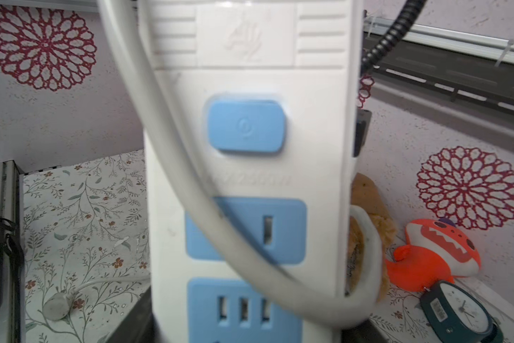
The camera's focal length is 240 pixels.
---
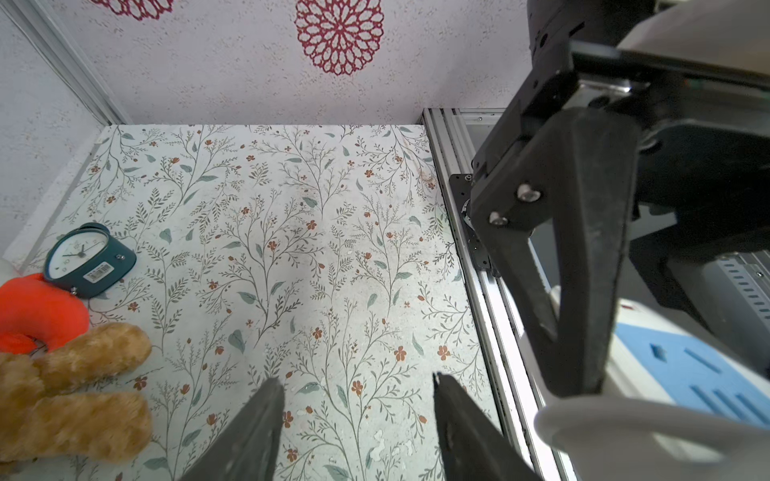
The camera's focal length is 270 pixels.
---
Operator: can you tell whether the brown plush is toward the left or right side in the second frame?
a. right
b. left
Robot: b
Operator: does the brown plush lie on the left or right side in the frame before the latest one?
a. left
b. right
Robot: b
